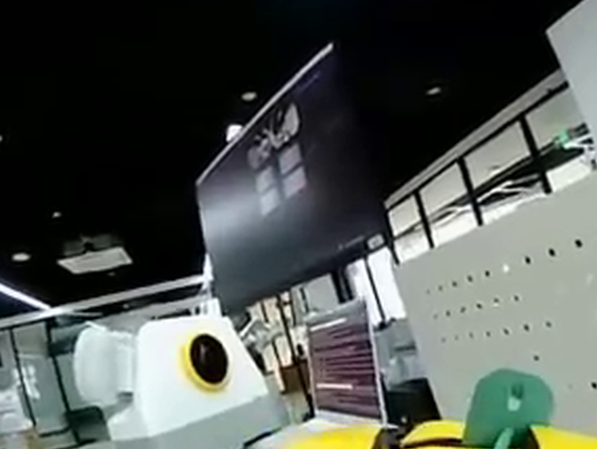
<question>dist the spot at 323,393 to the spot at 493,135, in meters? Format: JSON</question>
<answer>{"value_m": 3.69}</answer>
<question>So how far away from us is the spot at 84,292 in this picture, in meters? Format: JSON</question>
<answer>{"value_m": 5.80}</answer>
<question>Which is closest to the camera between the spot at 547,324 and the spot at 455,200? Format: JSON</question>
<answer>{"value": "spot at 547,324"}</answer>
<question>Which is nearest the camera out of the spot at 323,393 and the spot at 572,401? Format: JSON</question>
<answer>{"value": "spot at 572,401"}</answer>
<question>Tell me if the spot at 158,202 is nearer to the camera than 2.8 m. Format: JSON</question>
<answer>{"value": false}</answer>
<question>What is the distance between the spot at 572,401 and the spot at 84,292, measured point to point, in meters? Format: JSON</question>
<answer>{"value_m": 6.51}</answer>
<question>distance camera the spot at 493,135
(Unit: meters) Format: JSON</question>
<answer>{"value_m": 3.92}</answer>
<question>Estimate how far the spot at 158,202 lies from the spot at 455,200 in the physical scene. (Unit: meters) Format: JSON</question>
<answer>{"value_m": 3.16}</answer>
